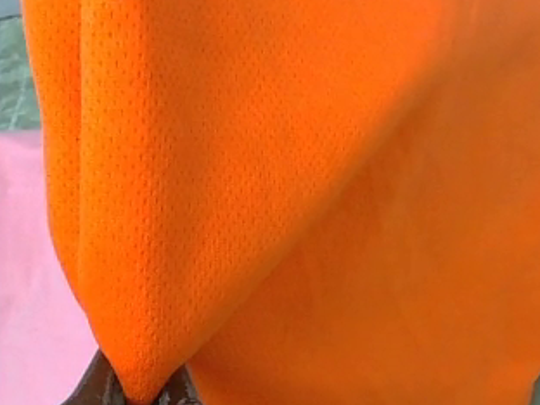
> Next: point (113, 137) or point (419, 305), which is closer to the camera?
Should be point (113, 137).
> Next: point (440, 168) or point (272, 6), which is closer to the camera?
Should be point (272, 6).
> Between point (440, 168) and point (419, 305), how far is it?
Approximately 1.5in.
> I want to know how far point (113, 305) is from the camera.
Depth: 4.2in.
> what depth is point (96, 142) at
I'd say 4.1in.
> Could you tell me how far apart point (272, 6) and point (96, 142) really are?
1.9in or so.
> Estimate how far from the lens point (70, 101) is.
It's 4.5in away.
